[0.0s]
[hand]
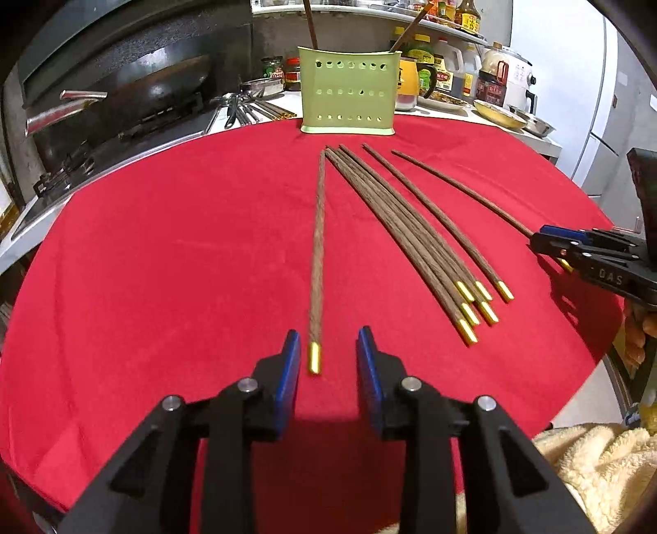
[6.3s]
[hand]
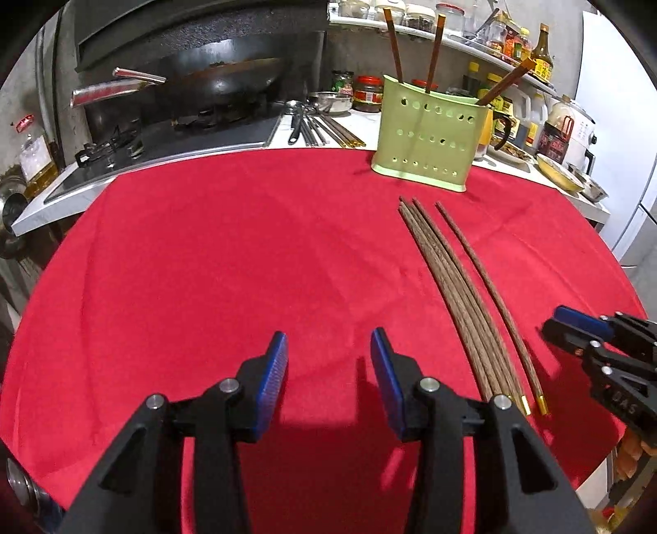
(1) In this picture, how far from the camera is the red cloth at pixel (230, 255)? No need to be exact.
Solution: Approx. 21 centimeters
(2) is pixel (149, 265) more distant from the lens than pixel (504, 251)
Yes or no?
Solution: No
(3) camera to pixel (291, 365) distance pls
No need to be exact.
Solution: Approx. 15 centimeters
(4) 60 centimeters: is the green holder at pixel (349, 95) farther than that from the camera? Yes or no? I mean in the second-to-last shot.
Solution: No
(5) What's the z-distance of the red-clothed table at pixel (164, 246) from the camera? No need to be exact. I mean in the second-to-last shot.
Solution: Approx. 18 centimeters
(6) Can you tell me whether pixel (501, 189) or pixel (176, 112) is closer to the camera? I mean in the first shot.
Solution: Pixel (501, 189)
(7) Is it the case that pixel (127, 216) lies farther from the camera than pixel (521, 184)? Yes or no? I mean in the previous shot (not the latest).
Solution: No
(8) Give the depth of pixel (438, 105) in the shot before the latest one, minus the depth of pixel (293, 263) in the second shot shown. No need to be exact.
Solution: 29 centimeters
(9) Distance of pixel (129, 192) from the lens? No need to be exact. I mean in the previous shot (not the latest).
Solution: Approx. 25 centimeters
